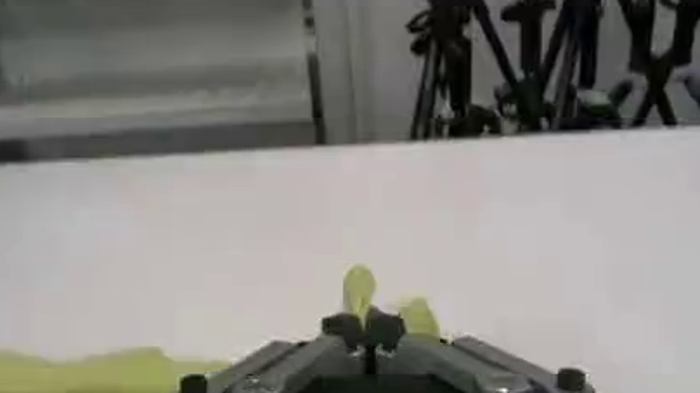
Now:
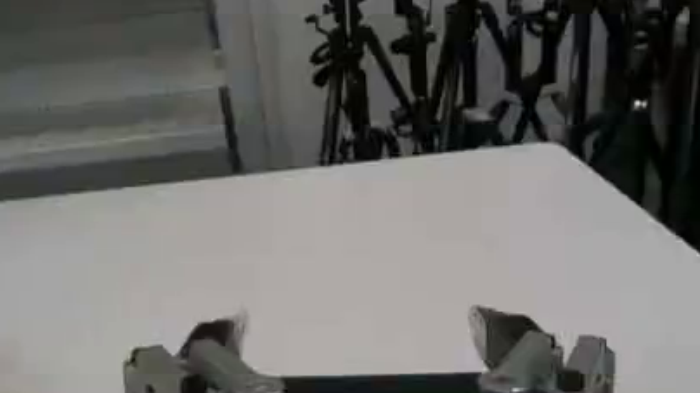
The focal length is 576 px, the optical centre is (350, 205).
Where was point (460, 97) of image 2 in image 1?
[576, 76]
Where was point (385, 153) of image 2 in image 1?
[486, 134]
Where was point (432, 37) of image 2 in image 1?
[550, 4]
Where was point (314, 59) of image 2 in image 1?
[411, 28]
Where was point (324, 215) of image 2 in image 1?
[429, 201]
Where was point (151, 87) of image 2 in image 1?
[237, 53]
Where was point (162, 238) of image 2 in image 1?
[231, 215]
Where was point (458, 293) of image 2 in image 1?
[623, 325]
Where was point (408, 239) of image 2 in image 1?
[541, 241]
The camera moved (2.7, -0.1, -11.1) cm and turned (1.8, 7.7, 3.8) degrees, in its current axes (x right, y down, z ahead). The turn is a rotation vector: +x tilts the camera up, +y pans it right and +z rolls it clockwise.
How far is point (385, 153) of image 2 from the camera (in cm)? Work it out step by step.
Match in image 1: (486, 134)
Lens distortion: small
Without the rotation = (486, 134) rotated by (-1.8, -7.7, -3.8) degrees = (402, 148)
Disparity in x = 402 - 385 = 17 px
Pixels from centre = 402 - 350 = 52 px
Depth = (focal length × move right - pixels from centre × move ahead) / disparity = (576 × 2.7 - 52 × (-11.1)) / 17 = (1555.2 - (-577.2)) / 17 = 2132.4 / 17 = 125.4 cm
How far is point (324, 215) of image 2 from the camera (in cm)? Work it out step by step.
Match in image 1: (429, 201)
Lens distortion: small
Without the rotation = (429, 201) rotated by (-1.8, -7.7, -3.8) degrees = (351, 216)
Disparity in x = 351 - 324 = 27 px
Pixels from centre = 351 - 350 = 1 px
Depth = (focal length × move right - pixels from centre × move ahead) / disparity = (576 × 2.7 - 1 × (-11.1)) / 27 = (1555.2 - (-11.1)) / 27 = 1566.3 / 27 = 58.0 cm
